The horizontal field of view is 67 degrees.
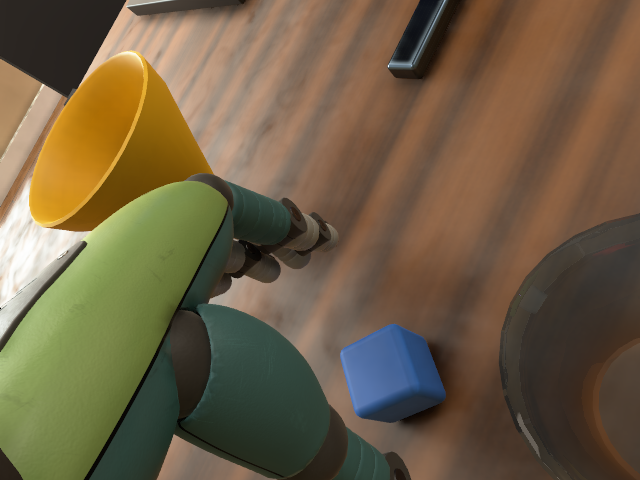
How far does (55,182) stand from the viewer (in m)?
0.28

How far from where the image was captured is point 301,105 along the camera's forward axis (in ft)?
1.15

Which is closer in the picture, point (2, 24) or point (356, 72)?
point (356, 72)

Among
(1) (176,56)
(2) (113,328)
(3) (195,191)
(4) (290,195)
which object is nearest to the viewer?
(2) (113,328)

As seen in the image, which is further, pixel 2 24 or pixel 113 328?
pixel 2 24

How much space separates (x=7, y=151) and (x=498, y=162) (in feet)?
11.55

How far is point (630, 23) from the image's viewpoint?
22.3 cm

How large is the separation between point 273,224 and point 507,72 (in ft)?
0.55

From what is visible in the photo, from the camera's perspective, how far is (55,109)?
3147mm

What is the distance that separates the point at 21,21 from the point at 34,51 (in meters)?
0.07

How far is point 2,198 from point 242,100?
3345 millimetres

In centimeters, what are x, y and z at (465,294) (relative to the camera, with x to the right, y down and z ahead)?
(6.8, 2.5, 22.3)

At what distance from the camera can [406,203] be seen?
26.2cm

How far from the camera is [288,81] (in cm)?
37.0

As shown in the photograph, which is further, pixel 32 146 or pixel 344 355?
pixel 32 146

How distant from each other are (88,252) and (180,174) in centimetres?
16.0

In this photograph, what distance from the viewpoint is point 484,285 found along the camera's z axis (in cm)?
21.9

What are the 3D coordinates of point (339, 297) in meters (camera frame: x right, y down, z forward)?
(0.011, 0.032, 0.266)

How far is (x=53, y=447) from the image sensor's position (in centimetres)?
6.7

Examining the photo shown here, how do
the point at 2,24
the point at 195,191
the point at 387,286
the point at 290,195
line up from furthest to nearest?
the point at 2,24 > the point at 290,195 > the point at 387,286 > the point at 195,191

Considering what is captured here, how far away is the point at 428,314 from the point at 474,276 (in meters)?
0.03

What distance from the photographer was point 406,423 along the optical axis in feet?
0.71

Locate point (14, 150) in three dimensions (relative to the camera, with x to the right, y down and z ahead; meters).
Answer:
(-1.950, -0.571, 3.065)
